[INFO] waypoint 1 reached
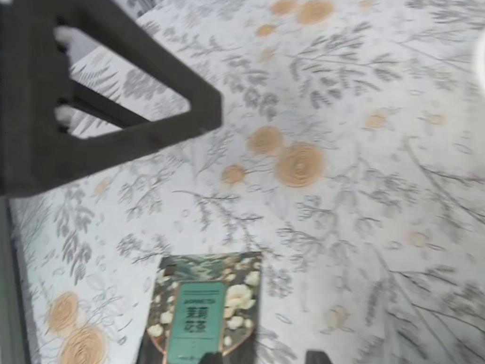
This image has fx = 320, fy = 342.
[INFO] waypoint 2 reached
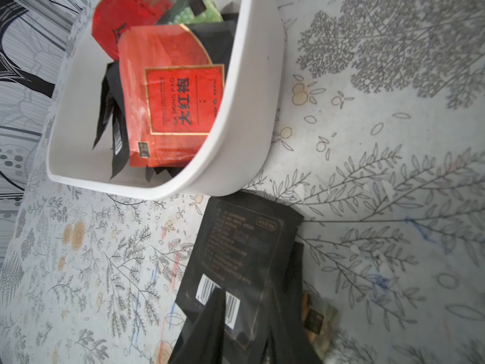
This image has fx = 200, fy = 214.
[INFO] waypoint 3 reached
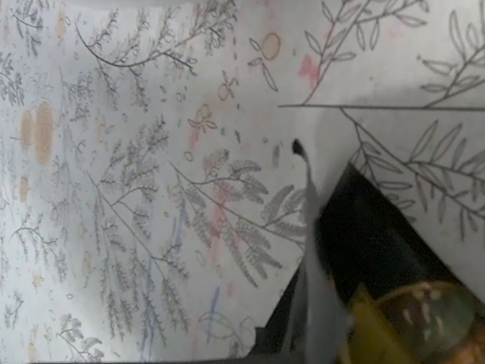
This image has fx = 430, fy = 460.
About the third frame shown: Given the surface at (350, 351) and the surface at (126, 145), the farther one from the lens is the surface at (126, 145).
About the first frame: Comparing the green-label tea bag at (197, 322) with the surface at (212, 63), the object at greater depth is the surface at (212, 63).
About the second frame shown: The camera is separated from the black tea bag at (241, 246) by 131 mm.
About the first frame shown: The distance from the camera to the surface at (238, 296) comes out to 208 mm.
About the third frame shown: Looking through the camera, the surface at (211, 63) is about 166 mm away.
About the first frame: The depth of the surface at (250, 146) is 271 mm.
